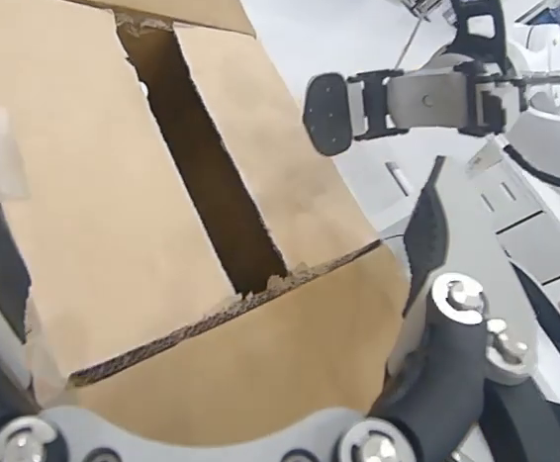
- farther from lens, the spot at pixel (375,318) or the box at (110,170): The spot at pixel (375,318).
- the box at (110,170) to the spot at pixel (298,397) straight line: 15.4 centimetres.
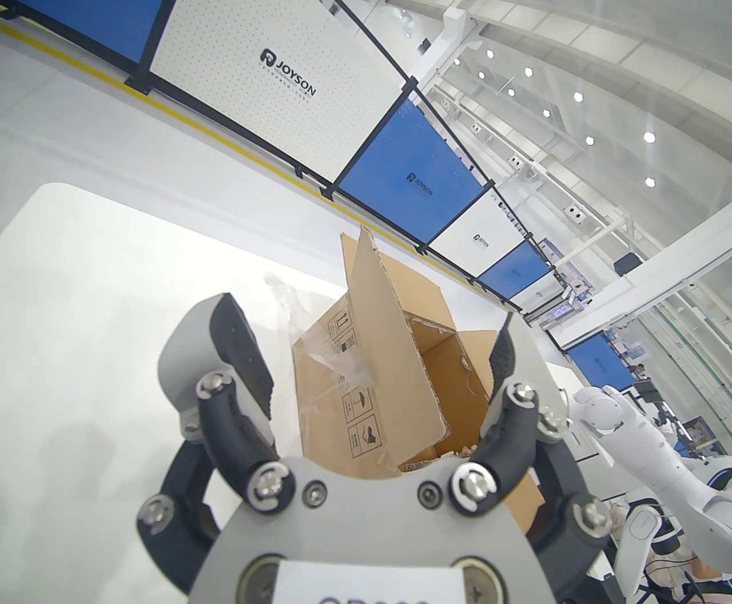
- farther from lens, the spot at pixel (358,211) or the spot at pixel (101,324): The spot at pixel (358,211).
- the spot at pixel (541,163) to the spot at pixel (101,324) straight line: 780.6 centimetres.
